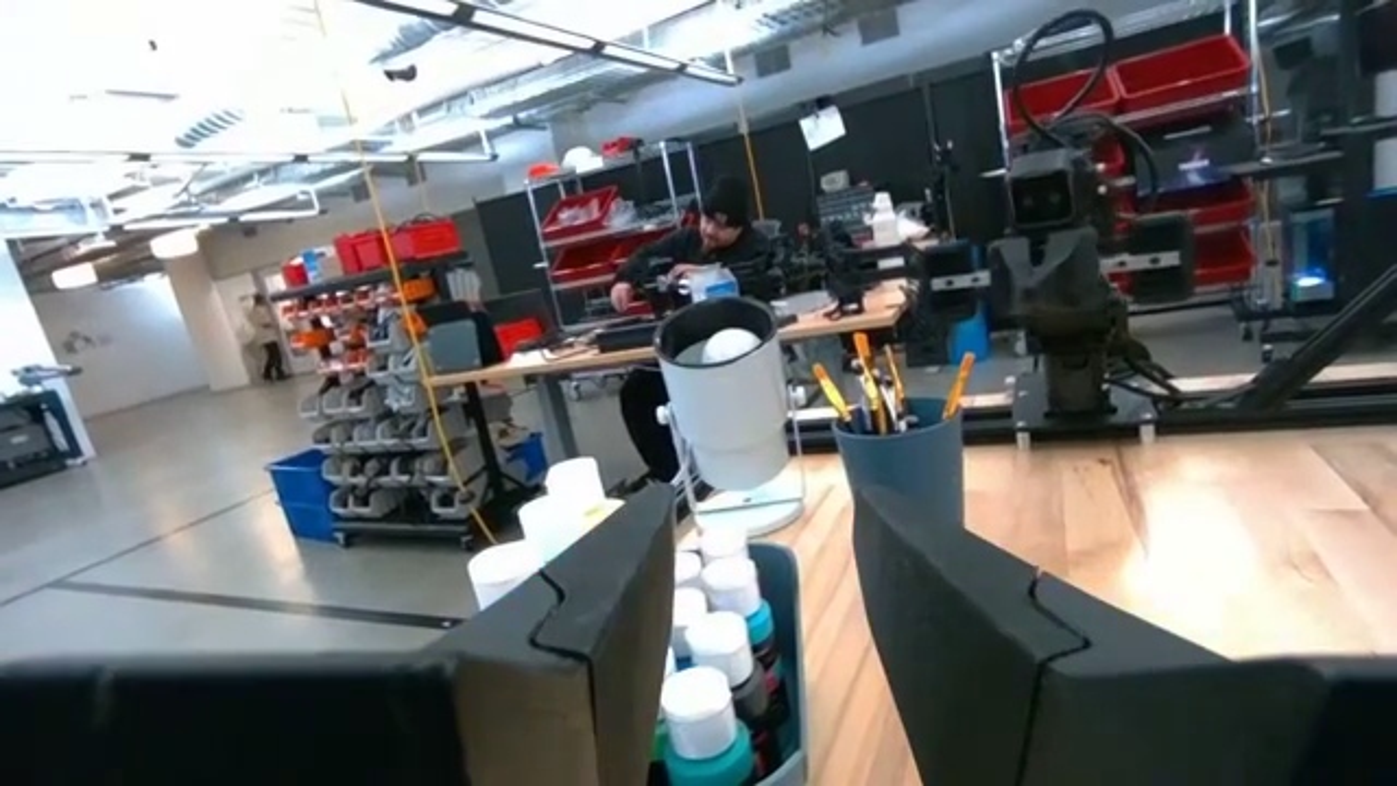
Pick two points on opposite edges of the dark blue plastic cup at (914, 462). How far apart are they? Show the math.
Physical span ≈ 7.4 cm
Edge pixels: (846, 465), (962, 461)
Span in pixels = √((962 - 846)² + (465 - 461)²) = 116 px
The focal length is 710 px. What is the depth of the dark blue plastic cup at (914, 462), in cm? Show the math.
Distance = focal length · physical span / span in pixels = 710 · 7.4 / 116 = 45.3 cm
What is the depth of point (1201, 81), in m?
3.509
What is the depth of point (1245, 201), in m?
3.558
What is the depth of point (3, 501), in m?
5.214
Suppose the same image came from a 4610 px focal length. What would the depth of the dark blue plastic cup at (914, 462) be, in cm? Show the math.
Distance = focal length · physical span / span in pixels = 4610 · 7.4 / 116 = 294.1 cm
